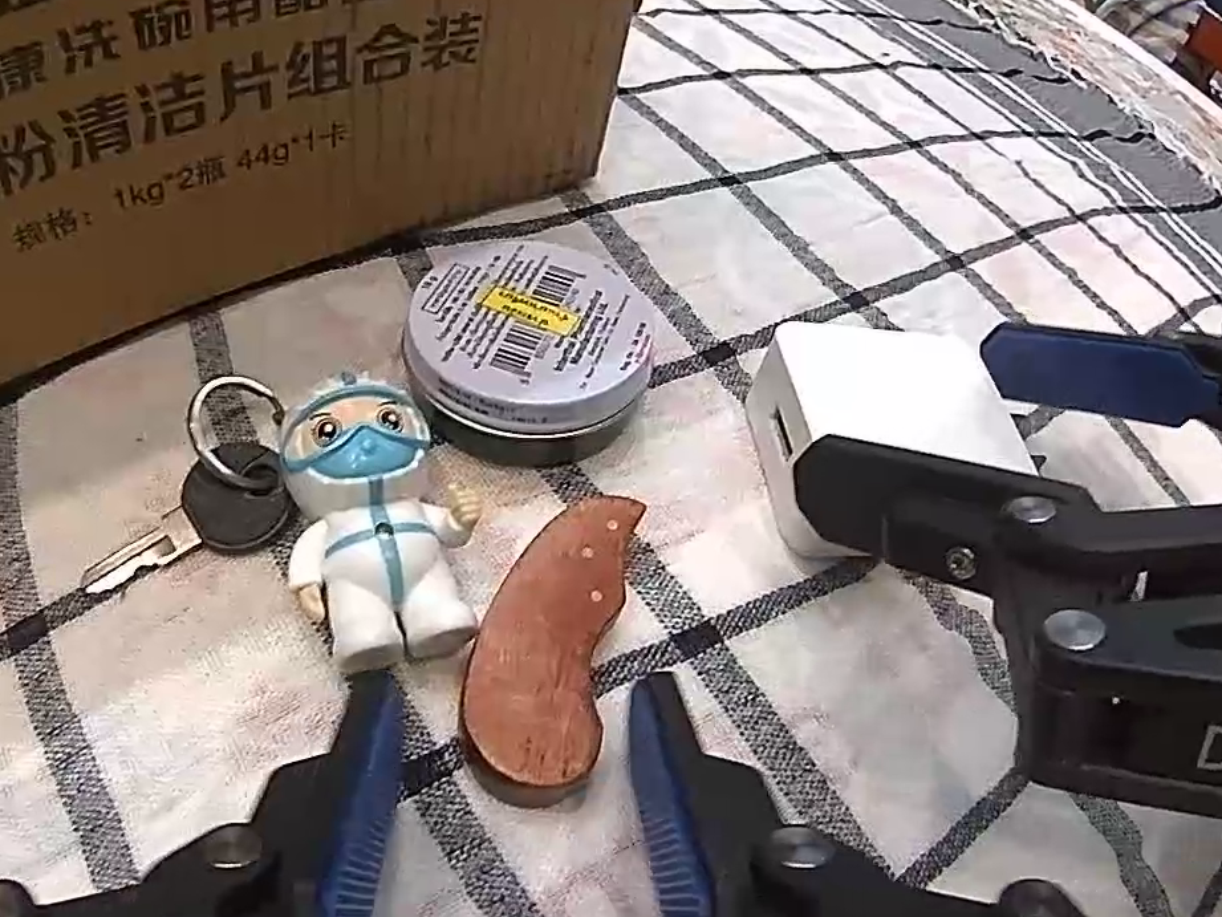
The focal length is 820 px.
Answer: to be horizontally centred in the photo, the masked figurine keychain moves right.
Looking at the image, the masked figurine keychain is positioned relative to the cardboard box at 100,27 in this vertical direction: down.
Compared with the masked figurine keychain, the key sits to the left in the photo.
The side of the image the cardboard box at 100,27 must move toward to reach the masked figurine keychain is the right.
